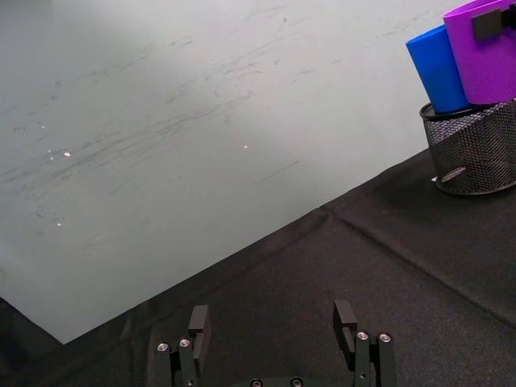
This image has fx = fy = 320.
<question>In this picture, how far from the camera is the blue cup at <430, 52> in cm? A rough figure will do.</question>
<answer>31</answer>
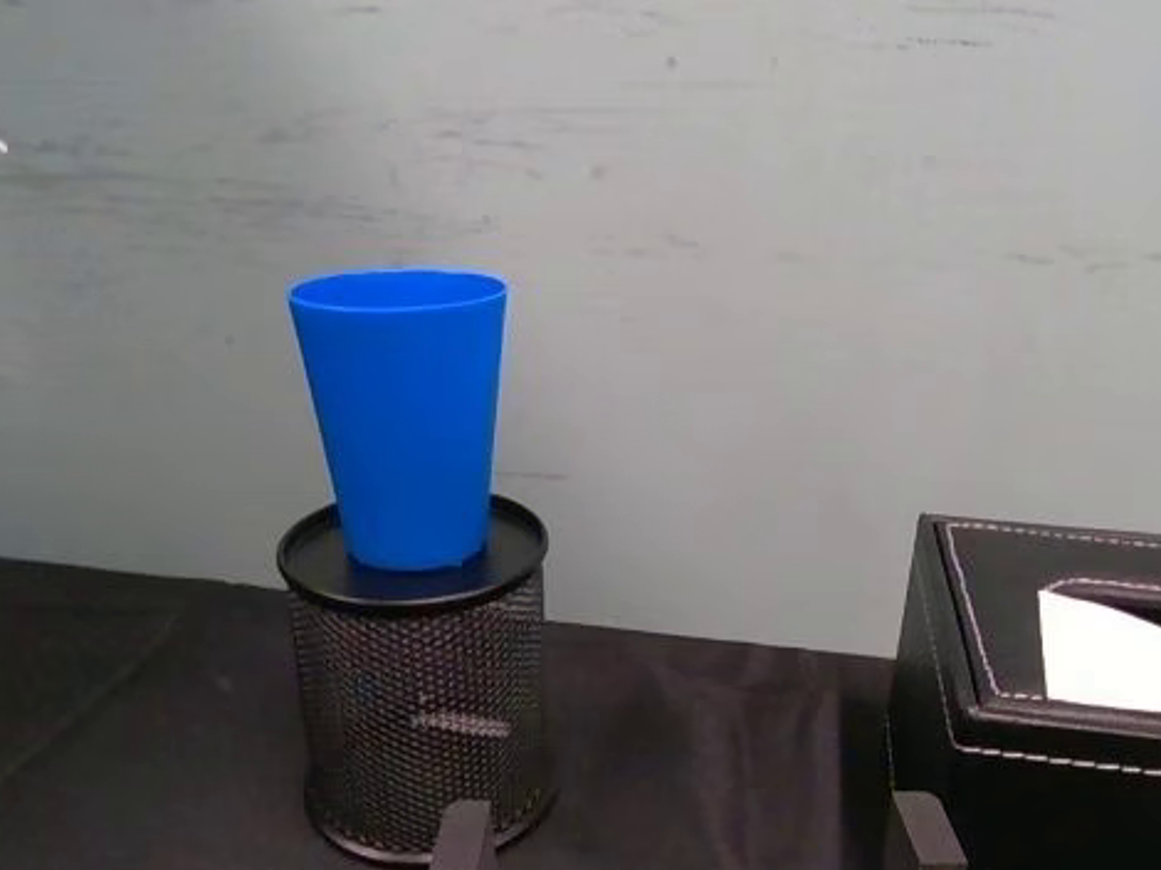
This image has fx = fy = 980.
<question>In this picture, how far from the camera is the blue cup at <398, 344> in cm? A rough figure will do.</question>
<answer>26</answer>
